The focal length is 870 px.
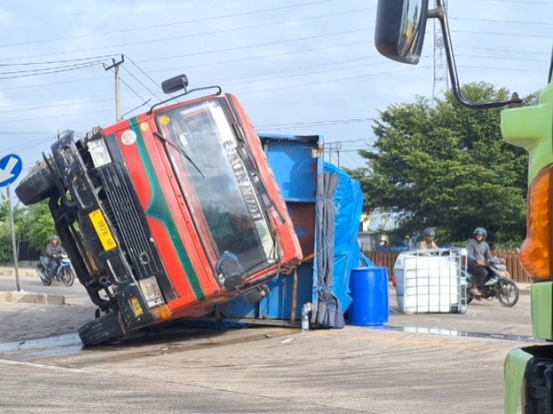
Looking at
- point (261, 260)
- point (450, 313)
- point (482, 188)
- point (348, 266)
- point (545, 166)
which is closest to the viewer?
point (545, 166)

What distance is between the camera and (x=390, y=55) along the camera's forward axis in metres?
3.17

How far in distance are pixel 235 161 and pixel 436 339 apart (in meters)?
3.32

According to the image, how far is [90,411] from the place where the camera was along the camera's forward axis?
651 centimetres

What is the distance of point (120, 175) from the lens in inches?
371

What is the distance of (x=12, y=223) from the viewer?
17.3 meters

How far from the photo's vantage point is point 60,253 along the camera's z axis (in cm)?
2651

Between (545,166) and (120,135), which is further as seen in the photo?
(120,135)

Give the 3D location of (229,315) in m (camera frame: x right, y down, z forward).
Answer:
(-0.64, 1.46, 11.69)

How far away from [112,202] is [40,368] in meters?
1.90

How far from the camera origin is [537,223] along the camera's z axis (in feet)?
8.58

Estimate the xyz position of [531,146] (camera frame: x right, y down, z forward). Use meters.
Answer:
(0.81, -0.19, 2.76)

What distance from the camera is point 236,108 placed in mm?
9603

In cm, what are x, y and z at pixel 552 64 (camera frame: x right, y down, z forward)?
(94, -48, 294)

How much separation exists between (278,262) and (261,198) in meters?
0.72

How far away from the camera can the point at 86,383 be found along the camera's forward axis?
311 inches

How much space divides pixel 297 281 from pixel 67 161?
137 inches

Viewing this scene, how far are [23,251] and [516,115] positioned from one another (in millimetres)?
45278

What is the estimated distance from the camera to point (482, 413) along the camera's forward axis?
253 inches

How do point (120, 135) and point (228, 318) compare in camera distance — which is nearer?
point (120, 135)

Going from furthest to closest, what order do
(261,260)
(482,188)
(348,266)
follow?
(482,188)
(348,266)
(261,260)

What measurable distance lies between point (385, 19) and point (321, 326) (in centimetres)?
840
